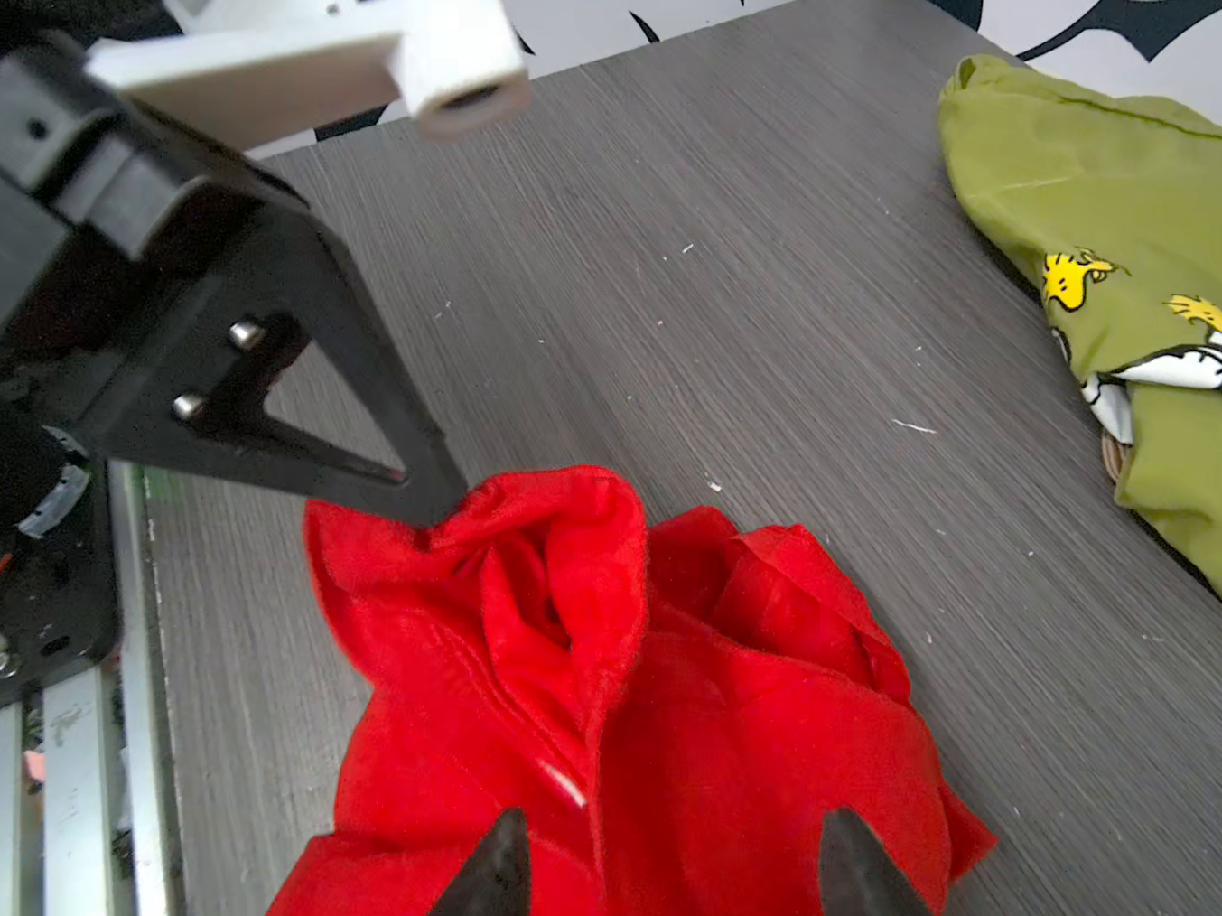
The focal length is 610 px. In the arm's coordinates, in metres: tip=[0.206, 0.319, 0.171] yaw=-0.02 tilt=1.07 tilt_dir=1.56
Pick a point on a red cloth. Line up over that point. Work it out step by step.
Red cloth: at (553, 681)
Where the gripper would land: (684, 893)
Offset right in the picture ≈ -0.036 m
Offset up in the picture ≈ 0.045 m
Picture right, in the arm's axes = (cos(yaw), sin(yaw)) = (cos(-0.02), sin(-0.02)) = (1.000, -0.020)
Picture up, in the arm's axes = (-sin(yaw), cos(yaw)) = (0.020, 1.000)
Move = offset right × picture right + offset up × picture up = -0.036 × (1.000, -0.020) + 0.045 × (0.020, 1.000) = (-0.035, 0.046) m
New position = tip + move = (0.206, 0.319) + (-0.035, 0.046) = (0.171, 0.365) m
Length of the move = √((-0.035)² + 0.046²) = 0.058 m
Lined up to begin with (within 0.02 m)? 0.058 ≥ 0.02, so no
